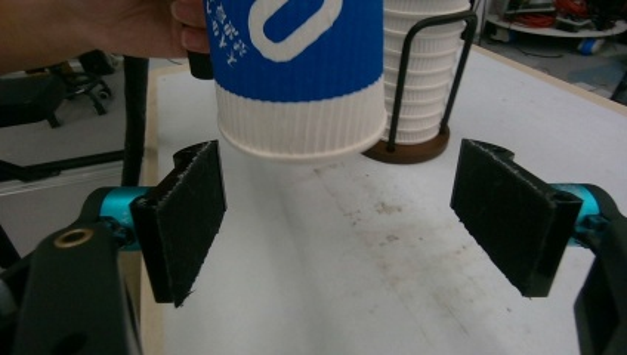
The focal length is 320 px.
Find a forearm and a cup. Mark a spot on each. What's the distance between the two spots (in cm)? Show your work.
Forearm: pixel (45, 40), depth ≈ 20.9 cm
Cup: pixel (296, 48), depth ≈ 9.4 cm
Difference across the image ≈ 17.8 cm
Depth difference = 20.9 - 9.4 = 11.5 cm
Total distance = √(difference across the image² + depth difference²) = √(17.8² + 11.5²) = 21.2 cm
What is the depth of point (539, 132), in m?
0.346
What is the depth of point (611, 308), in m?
0.062
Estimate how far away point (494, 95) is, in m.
0.416
